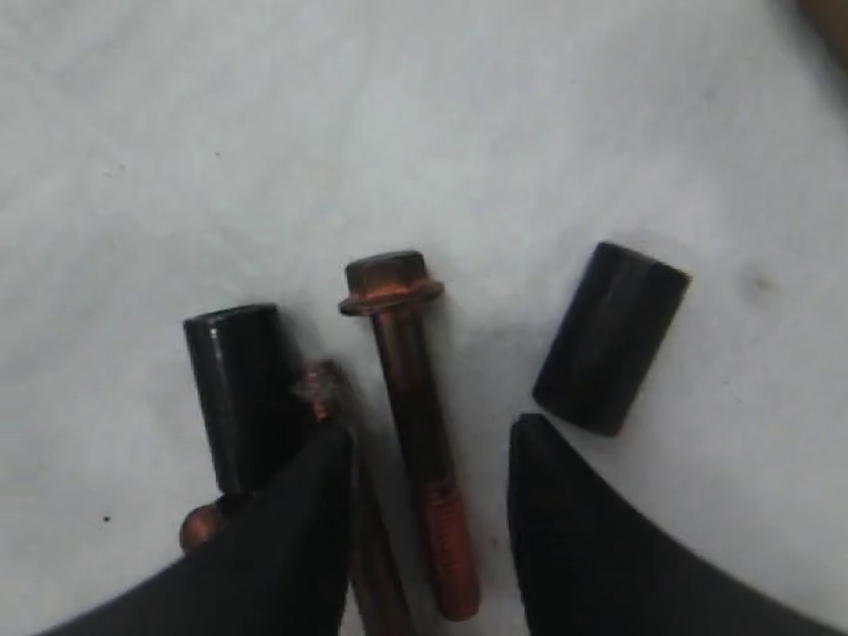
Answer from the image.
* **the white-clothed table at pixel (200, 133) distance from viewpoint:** 13.1 centimeters
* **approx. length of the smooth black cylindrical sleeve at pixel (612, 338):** 3.4 centimeters
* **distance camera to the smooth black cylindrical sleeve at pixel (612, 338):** 11.9 centimeters
